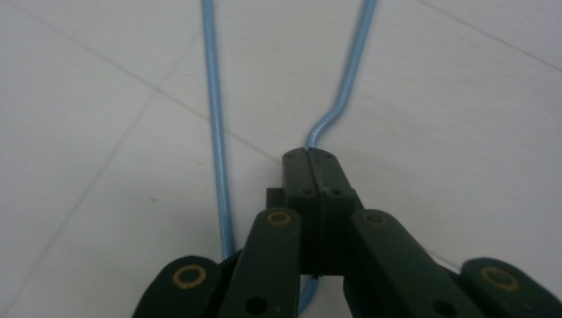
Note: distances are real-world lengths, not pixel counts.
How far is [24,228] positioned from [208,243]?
7.3 centimetres

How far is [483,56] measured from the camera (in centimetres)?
12.0

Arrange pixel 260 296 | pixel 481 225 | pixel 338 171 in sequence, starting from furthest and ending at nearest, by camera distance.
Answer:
pixel 481 225
pixel 338 171
pixel 260 296

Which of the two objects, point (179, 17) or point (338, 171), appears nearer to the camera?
point (338, 171)

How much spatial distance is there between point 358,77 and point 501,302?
92mm

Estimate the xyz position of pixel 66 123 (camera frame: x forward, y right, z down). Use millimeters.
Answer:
(119, -89, -14)

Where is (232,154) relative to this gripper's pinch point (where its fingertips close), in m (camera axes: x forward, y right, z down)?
(0.003, -0.028, -0.008)

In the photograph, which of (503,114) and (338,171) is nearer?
(338,171)

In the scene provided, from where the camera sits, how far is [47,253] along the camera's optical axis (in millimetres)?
111

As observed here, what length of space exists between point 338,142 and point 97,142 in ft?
0.323

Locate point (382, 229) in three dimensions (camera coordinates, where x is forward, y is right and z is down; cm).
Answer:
(6.5, 2.3, 1.6)

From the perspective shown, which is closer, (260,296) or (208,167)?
(260,296)

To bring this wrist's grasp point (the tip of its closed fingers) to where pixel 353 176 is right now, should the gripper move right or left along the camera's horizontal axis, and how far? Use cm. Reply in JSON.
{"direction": "right", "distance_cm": 2.0}

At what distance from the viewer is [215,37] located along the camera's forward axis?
4.88 inches

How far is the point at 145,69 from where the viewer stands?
0.122m

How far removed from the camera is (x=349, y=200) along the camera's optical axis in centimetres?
7.3

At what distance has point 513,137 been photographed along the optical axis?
114 mm

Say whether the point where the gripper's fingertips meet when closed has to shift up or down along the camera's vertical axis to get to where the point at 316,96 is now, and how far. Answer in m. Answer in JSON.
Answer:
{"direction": "up", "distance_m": 0.032}

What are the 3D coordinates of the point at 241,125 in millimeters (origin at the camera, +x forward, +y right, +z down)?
(117, -16, -14)

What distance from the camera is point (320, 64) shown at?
0.398 ft

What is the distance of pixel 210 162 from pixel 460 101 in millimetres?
105

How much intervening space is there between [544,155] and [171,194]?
0.483ft

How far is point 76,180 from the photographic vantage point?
11.5 centimetres

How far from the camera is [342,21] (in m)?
0.124

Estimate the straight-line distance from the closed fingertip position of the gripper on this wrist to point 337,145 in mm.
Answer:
19

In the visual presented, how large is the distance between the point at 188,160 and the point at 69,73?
6.6 cm

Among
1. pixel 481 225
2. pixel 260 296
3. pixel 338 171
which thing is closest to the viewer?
pixel 260 296
